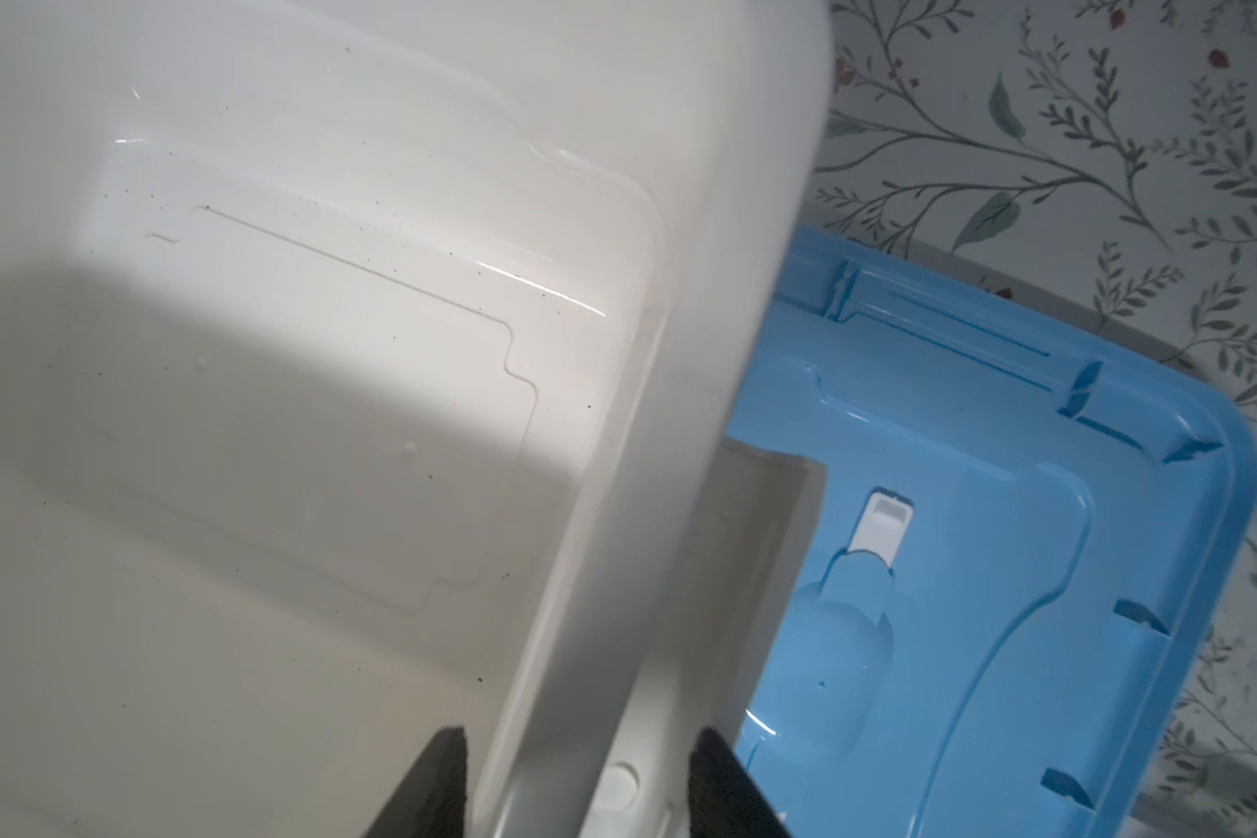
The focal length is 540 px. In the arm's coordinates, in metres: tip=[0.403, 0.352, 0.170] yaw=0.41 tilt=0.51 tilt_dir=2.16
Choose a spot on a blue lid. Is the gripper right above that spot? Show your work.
Blue lid: at (970, 681)
Spot straight below the gripper: (572, 758)
Offset right in the picture ~ 0.158 m
Offset up in the picture ~ -0.039 m (measured in the arm's xy plane; from this camera angle, the point appears above the landing spot)
Picture right, in the arm's axes = (cos(yaw), sin(yaw)) = (cos(0.41), sin(0.41)) = (0.917, 0.399)
Picture up, in the arm's axes = (-sin(yaw), cos(yaw)) = (-0.399, 0.917)
Move = offset right * picture right + offset up * picture up = 0.158 * (0.917, 0.399) + (-0.039) * (-0.399, 0.917) = (0.160, 0.027) m
New position = tip + move = (0.403, 0.352) + (0.160, 0.027) = (0.563, 0.379) m
Length of the move = sqrt(0.160**2 + 0.027**2) = 0.162 m
Lined up (within 0.02 m)? 0.162 >= 0.02, so no
